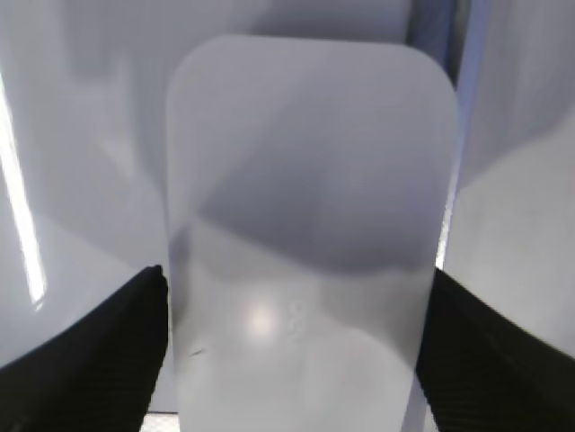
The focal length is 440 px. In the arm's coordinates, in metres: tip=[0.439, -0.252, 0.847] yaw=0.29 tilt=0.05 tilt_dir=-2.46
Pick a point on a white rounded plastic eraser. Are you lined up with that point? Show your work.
White rounded plastic eraser: pixel (305, 226)
Where the gripper would land: (285, 292)
Error right in the image: about 0.005 m
Error up in the image: about 0.028 m
Image right, in the arm's axes = (cos(yaw), sin(yaw)) = (cos(0.29), sin(0.29)) = (0.958, 0.286)
Image up, in the arm's axes = (-sin(yaw), cos(yaw)) = (-0.286, 0.958)
Move = error right * image right + error up * image up = 0.005 * (0.958, 0.286) + 0.028 * (-0.286, 0.958) = (-0.003, 0.028) m
Goal = tip + move = (0.439, -0.252) + (-0.003, 0.028) = (0.436, -0.224) m
Length of the move = sqrt((-0.003)^2 + 0.028^2) = 0.028 m
Lined up (within 0.02 m)? 0.028 >= 0.02, so no
